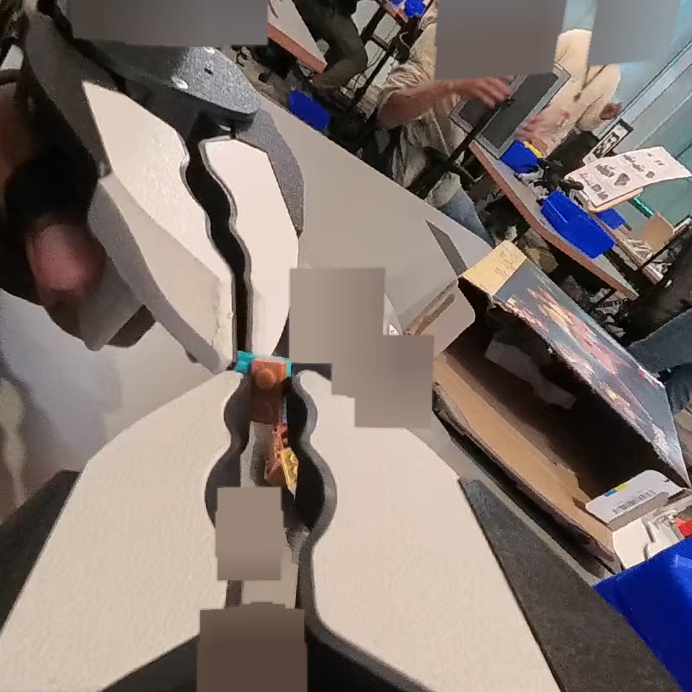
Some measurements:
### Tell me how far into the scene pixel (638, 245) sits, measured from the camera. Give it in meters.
4.891

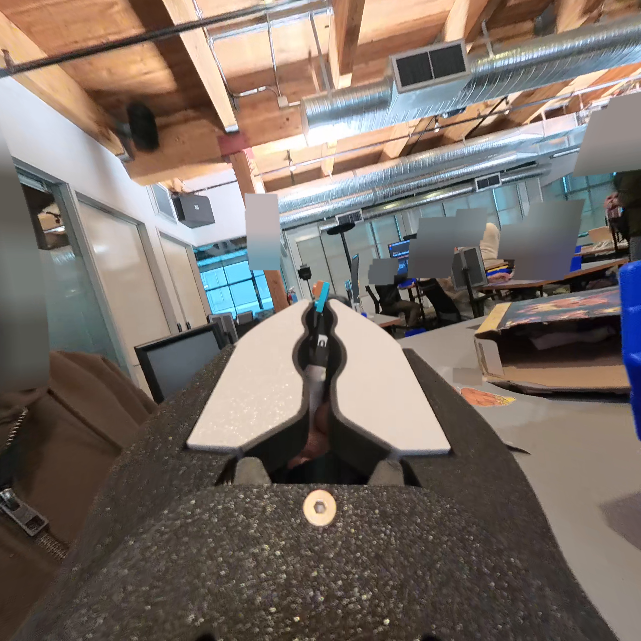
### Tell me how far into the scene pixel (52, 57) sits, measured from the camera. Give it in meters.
1.664

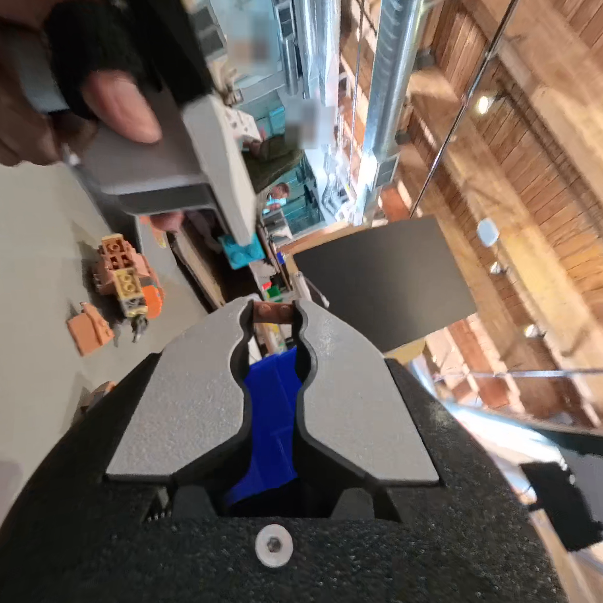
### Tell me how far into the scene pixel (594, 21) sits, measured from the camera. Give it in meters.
2.439

